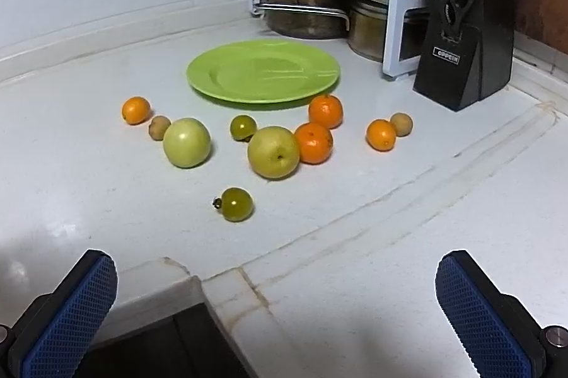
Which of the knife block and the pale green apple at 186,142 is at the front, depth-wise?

pale green apple

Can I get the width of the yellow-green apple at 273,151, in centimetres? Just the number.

4.9

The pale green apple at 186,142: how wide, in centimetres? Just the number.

5.0

